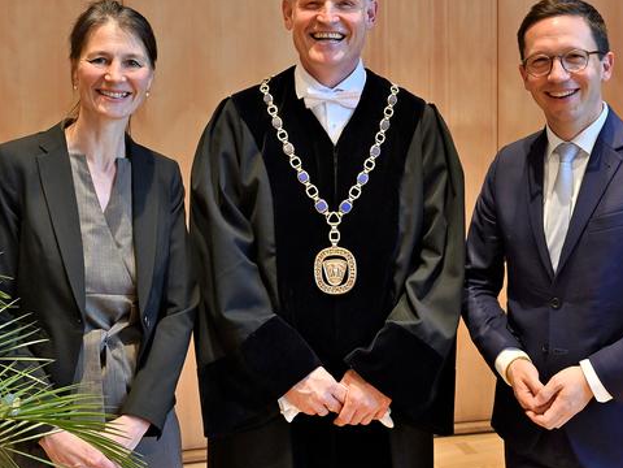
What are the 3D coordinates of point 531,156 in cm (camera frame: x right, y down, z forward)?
(60, -21, 230)

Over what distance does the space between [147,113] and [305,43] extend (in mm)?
2169

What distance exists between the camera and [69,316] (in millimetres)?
2095

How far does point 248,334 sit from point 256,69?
8.01ft

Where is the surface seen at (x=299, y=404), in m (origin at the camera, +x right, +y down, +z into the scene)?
(-0.03, 0.44, 2.19)

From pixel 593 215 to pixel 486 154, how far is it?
253cm

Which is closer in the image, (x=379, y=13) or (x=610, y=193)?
(x=610, y=193)

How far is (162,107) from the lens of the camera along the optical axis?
4.26 m

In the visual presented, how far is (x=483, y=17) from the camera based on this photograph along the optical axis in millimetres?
4518

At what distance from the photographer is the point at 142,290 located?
7.09 ft

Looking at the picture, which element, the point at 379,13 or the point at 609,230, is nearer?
the point at 609,230

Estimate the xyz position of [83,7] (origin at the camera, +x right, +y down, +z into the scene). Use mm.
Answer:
(-1134, -1127, 4146)

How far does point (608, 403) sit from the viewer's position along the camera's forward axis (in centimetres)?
212

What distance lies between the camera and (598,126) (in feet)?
7.19

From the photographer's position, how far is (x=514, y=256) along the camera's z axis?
2257mm

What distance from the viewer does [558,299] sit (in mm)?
2162

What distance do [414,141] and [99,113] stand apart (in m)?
0.86

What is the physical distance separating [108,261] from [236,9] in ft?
7.98

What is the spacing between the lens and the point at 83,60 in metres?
2.14

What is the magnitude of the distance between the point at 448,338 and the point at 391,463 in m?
0.38
